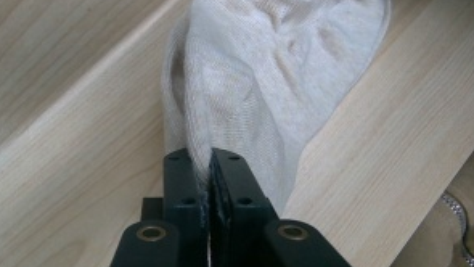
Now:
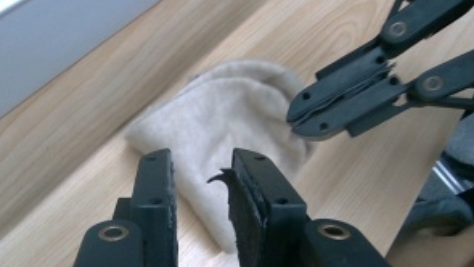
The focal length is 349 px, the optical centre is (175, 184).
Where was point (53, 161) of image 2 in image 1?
[96, 27]
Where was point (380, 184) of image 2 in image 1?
[470, 85]
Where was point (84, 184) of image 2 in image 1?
[132, 57]
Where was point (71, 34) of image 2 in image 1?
out of view
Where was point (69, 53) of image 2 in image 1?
out of view
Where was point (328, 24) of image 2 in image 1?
out of view
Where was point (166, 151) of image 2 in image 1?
on the gripper
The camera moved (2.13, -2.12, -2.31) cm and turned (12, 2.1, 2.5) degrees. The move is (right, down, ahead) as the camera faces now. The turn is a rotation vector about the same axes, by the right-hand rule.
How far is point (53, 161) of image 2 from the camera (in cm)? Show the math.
Same point in image 1: (96, 27)
Lens distortion: small
Corrected for the turn = (96, 27) rotated by (-12, -2.1, -2.5) degrees = (83, 111)
Parallax in y = 111 − 161 = -50 px
Pixels from centre = 111 − 184 = -73 px
Depth = (focal length × move down − pixels from centre × move ahead) / parallax = (349 × (-2.12) − (-73) × (-2.31)) / (-50) = (-739.88 − 168.63) / (-50) = -908.51 / (-50) = 18.2 cm
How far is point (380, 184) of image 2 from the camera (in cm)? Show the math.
Same point in image 1: (470, 85)
Lens distortion: small
Corrected for the turn = (470, 85) rotated by (-12, -2.1, -2.5) degrees = (435, 151)
Parallax in x = 435 − 380 = 55 px
Pixels from centre = 435 − 175 = 260 px
Depth = (focal length × move right − pixels from centre × move ahead) / parallax = (349 × 2.13 − 260 × (-2.31)) / 55 = (743.37 − (-600.6)) / 55 = 1343.97 / 55 = 24.4 cm
